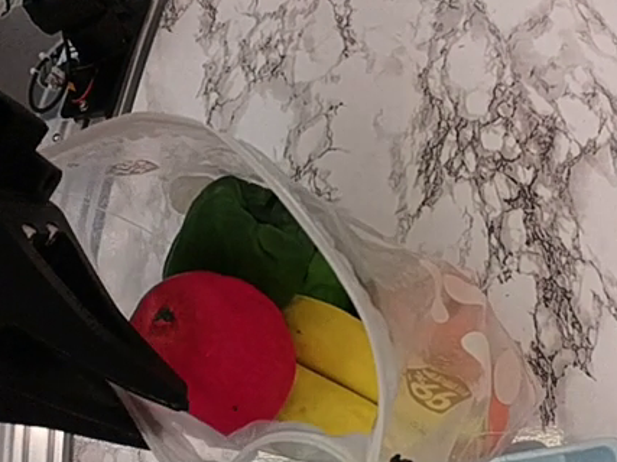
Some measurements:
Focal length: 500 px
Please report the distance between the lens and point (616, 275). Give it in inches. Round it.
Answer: about 14 in
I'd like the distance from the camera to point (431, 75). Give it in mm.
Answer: about 468 mm
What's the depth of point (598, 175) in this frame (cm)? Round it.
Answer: about 40 cm
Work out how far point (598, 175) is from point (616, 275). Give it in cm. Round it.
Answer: about 10 cm
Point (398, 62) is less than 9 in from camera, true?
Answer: nope
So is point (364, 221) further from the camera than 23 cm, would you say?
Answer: yep
